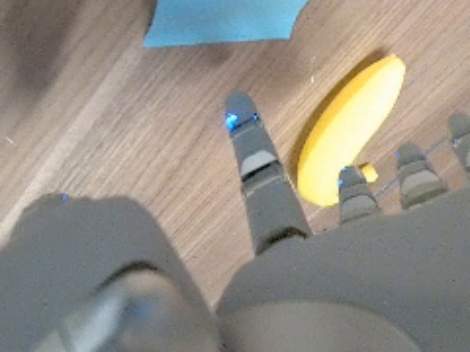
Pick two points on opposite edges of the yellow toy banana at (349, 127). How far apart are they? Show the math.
True size ≈ 4.2 cm
Opposite edges: (319, 110), (370, 139)
Apparent size = √((370 − 319)² + (139 − 110)²) = 59 px
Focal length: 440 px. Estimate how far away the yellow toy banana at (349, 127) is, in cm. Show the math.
Depth = focal length × true size / apparent size = 440 × 4.2 / 59 = 31.3 cm
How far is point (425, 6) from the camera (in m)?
0.273
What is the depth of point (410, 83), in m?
0.339
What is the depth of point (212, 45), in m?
0.217
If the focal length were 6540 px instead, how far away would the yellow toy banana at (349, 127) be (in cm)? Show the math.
Depth = focal length × true size / apparent size = 6540 × 4.2 / 59 = 465.6 cm
